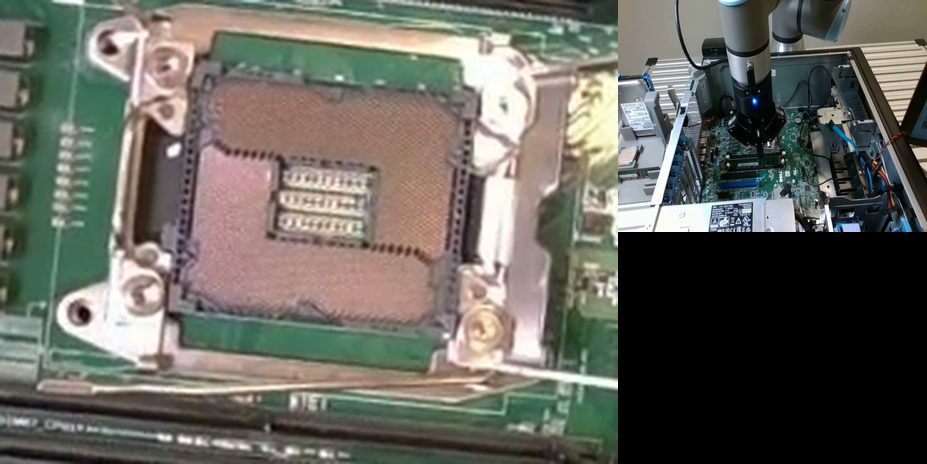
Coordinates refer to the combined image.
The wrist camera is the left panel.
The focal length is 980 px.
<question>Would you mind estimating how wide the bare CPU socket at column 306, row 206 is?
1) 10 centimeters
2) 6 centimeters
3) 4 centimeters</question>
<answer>2) 6 centimeters</answer>
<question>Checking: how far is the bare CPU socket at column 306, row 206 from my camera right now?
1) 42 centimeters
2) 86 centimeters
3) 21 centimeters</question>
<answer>3) 21 centimeters</answer>
